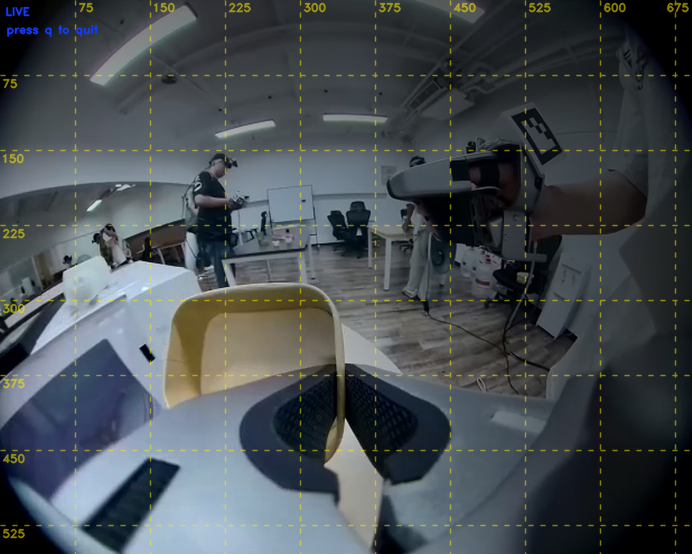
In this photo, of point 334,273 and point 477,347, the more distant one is point 334,273.
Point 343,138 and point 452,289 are 4.66 metres apart.
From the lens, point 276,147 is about 3.80 metres away.
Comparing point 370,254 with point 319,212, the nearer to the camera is point 370,254.
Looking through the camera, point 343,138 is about 3.96 metres away.
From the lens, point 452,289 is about 2.23 metres away.
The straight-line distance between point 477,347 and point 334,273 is 2.37 metres.
